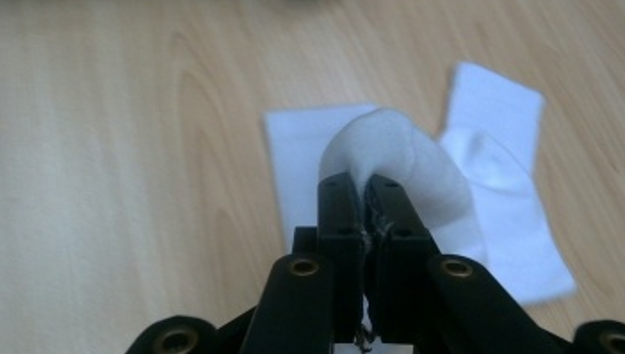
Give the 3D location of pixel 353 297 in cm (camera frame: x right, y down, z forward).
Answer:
(0.8, 2.5, 7.8)

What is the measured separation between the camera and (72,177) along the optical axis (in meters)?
0.20

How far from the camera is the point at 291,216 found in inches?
8.43

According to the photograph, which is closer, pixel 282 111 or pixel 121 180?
pixel 121 180

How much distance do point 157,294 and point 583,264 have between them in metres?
0.26

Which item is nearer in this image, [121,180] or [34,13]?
[121,180]

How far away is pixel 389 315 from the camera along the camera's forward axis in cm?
7.9

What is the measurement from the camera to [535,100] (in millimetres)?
288

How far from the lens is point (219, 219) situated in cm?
20.8

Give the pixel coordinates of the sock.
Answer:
[405, 155]

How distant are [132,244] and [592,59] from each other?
1.213ft

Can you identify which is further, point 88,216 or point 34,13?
point 34,13

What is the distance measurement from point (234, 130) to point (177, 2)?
0.310 feet

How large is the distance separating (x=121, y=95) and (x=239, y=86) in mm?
66

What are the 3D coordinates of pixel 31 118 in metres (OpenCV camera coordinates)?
(-0.147, -0.031, 0.205)

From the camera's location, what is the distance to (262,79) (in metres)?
0.24

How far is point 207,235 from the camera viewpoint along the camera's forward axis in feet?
0.67

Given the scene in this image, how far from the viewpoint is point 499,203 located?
25.0 cm
